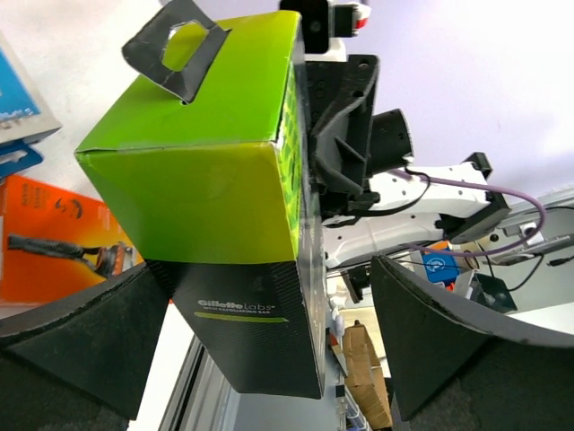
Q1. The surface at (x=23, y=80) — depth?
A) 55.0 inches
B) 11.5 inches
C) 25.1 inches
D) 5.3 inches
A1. B)

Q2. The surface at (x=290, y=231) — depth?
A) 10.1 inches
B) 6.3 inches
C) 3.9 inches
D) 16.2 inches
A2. C)

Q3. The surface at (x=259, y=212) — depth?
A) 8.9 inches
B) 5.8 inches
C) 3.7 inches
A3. C)

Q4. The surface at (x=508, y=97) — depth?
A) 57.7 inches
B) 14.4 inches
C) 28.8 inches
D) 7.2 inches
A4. C)

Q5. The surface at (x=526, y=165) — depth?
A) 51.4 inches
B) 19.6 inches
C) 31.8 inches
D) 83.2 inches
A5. C)

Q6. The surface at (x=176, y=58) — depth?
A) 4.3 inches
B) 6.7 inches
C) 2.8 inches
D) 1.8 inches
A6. A)

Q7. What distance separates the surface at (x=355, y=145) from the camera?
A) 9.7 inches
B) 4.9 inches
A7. A)

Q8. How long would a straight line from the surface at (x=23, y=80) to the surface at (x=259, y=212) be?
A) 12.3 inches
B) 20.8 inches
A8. A)

